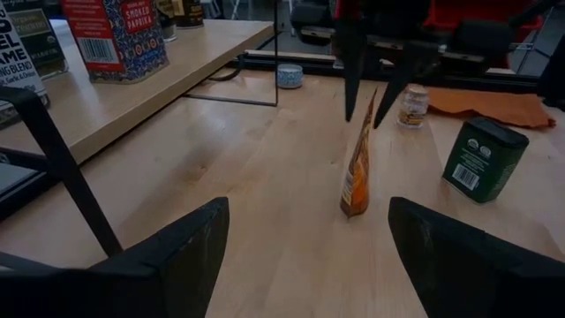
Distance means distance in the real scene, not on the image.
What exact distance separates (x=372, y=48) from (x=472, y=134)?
0.156 m

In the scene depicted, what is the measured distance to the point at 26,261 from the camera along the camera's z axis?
274 mm

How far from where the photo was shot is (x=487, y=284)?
6.2 cm

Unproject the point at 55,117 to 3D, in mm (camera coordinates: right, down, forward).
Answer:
(-152, -30, 188)

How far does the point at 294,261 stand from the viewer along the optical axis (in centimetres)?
27.2

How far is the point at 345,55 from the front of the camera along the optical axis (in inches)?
10.39

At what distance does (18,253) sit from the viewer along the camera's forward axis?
0.928ft

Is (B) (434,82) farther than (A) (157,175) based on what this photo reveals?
Yes

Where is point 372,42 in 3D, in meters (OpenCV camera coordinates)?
(0.083, -0.112, 0.267)

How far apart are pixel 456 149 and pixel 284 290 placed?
0.852ft

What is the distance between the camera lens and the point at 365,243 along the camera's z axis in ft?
0.947

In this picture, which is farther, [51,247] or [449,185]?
[449,185]

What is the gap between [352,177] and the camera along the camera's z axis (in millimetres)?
285

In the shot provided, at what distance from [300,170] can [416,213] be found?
0.299 meters

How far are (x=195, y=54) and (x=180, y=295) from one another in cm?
29.4

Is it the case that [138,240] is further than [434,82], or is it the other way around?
[434,82]

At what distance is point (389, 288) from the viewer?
0.819 feet

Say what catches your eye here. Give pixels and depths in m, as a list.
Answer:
- orange taco-mix packet (358,168): 0.280 m
